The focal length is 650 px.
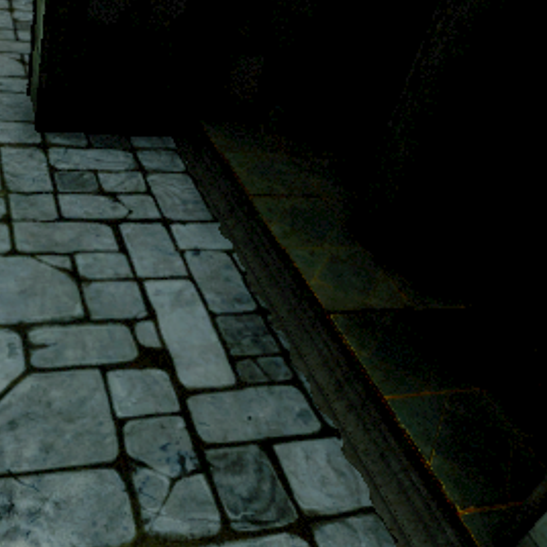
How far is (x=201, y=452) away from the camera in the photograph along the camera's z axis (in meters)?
4.09

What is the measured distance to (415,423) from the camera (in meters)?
4.44

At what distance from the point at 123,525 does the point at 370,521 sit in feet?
4.80

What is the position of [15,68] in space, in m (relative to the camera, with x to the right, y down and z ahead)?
(-3.29, -2.61, 7.68)

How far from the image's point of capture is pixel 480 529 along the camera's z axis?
13.0ft

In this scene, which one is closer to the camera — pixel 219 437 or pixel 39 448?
pixel 39 448

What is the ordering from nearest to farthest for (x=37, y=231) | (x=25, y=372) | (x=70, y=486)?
(x=70, y=486) → (x=25, y=372) → (x=37, y=231)

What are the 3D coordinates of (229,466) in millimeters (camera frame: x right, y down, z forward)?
(-303, 1160, 4087)

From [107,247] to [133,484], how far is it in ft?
7.35

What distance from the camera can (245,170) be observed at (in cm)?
646

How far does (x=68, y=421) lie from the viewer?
394cm

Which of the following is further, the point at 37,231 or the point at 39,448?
the point at 37,231

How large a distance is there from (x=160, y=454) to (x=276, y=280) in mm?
1982

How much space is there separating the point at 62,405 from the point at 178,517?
1.00 m

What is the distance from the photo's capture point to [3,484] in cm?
348

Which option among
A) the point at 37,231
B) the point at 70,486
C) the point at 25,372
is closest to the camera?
the point at 70,486

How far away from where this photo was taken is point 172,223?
5957 mm

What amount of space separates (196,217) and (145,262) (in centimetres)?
94

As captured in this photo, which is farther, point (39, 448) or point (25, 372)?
point (25, 372)

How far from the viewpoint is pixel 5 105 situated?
22.5ft

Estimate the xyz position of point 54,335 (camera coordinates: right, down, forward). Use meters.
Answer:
(-1.56, 0.44, 4.43)

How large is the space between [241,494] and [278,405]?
80 cm

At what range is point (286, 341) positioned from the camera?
16.8 feet
